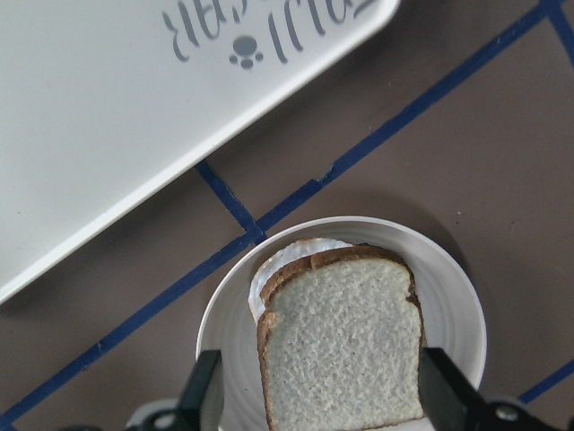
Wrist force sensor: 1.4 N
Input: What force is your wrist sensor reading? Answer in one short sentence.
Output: My wrist force sensor reads 1.4 N.
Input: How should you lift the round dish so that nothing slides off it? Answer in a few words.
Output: Grip the rim and keep it level.
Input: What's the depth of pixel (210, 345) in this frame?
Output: 281 mm
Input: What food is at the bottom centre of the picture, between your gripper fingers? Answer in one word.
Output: Bread
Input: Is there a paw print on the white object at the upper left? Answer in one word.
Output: Yes
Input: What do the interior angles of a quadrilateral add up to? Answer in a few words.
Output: 360 degrees
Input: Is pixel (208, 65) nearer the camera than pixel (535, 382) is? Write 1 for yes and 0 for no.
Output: 1
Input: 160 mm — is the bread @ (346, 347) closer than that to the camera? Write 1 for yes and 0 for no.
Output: 0
